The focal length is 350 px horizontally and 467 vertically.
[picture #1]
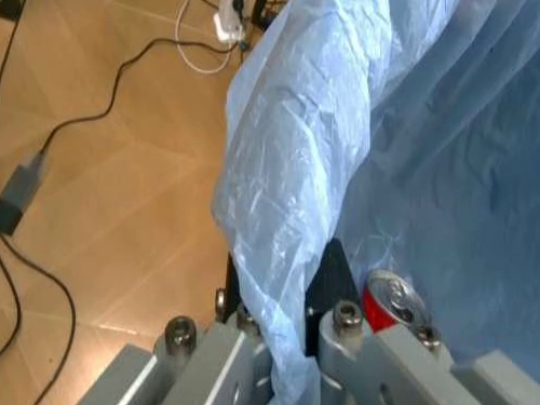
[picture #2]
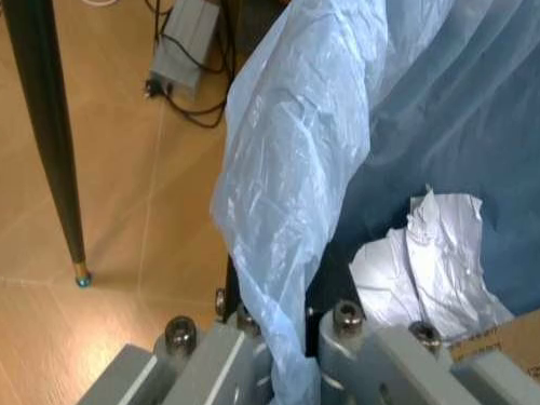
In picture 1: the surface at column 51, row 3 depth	42.6 in.
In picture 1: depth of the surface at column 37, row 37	40.2 in.
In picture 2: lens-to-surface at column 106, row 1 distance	42.3 in.
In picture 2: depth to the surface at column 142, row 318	31.2 in.
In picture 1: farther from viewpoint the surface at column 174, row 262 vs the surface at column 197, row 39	The surface at column 197, row 39.
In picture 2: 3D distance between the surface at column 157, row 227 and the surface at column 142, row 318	6.9 in.
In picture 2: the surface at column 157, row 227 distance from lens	34.5 in.
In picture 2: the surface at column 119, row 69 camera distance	39.6 in.
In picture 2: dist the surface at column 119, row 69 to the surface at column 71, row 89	5.3 in.
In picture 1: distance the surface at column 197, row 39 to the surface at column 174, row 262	24.1 in.
